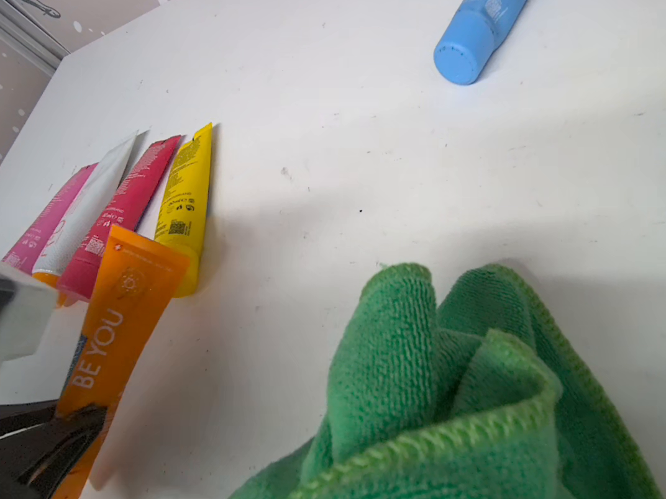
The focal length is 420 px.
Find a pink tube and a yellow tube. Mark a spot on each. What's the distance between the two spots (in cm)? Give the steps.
Pink tube: at (124, 211), depth ≈ 31.5 cm
Yellow tube: at (186, 193), depth ≈ 27.4 cm
Gap in the image plane ≈ 6.6 cm
Depth gap = 31.5 - 27.4 = 4.1 cm
Distance = √(gap in the image plane² + depth gap²) = √(6.6² + 4.1²) = 7.8 cm
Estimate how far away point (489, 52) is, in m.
0.197
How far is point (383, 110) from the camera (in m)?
0.225
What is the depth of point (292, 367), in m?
0.199
